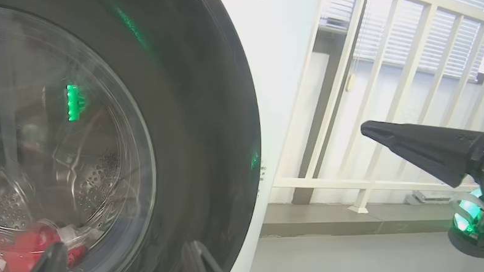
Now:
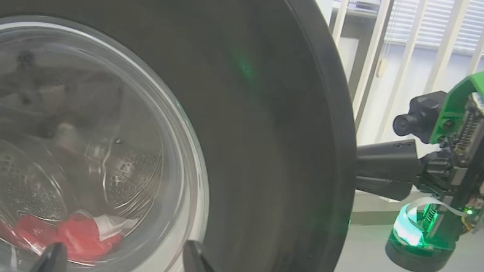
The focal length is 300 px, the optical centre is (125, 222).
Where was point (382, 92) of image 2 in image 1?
[352, 105]
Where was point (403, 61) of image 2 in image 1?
[371, 77]
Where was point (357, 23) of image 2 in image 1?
[328, 38]
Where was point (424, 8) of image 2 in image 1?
[391, 26]
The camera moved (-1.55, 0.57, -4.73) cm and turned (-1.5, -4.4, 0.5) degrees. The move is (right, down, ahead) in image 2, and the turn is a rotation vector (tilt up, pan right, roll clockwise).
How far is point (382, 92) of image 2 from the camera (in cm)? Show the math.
Match in image 1: (352, 105)
Lens distortion: too large to triangulate
Depth ≈ 142.9 cm
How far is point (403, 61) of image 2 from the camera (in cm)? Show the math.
Match in image 1: (371, 77)
Lens distortion: too large to triangulate
Depth ≈ 134.1 cm
